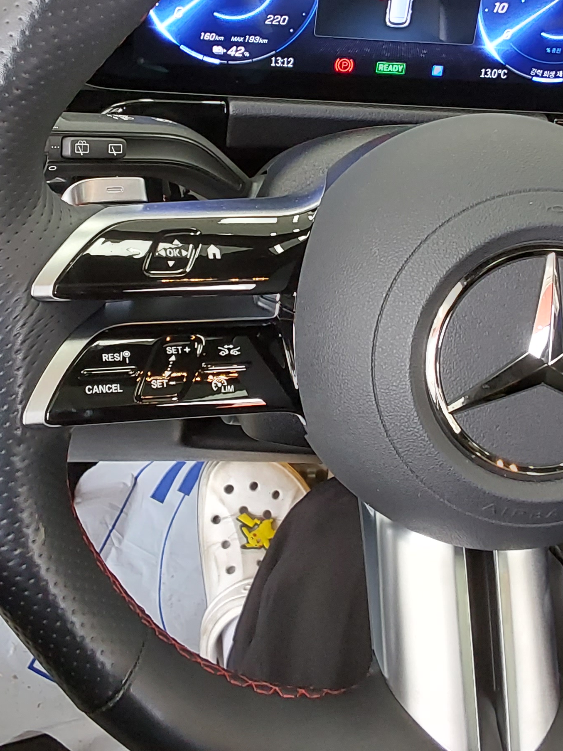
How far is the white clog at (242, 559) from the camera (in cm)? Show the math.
Endpoints: (289, 464), (199, 654)
True size: about 18.4 cm
Size in pixels = sqrt((289 - 199)^2 + (654 - 464)^2) = 210 px
Focal length: about 1100 px
Depth = focal length * true size / size in pixels = 1100 * 18.4 / 210 = 96.4 cm
